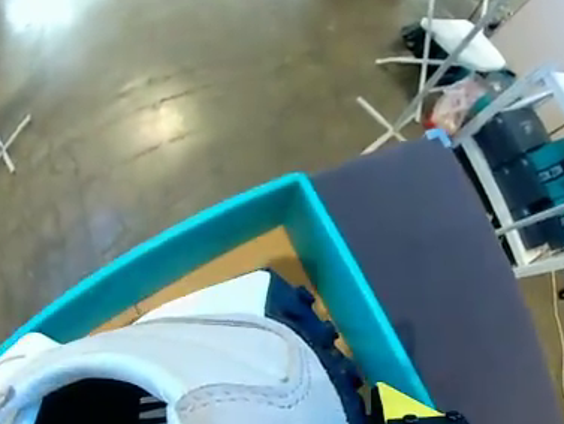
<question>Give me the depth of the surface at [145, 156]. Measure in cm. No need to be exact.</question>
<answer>127 cm</answer>
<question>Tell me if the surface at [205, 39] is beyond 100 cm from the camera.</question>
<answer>yes</answer>
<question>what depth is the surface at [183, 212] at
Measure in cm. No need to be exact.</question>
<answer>121 cm</answer>
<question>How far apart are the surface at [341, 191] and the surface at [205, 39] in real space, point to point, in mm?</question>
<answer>1546 mm</answer>
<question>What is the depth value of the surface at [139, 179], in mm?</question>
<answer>1238 mm</answer>
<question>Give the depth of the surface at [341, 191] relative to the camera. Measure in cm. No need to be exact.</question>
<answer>43 cm</answer>
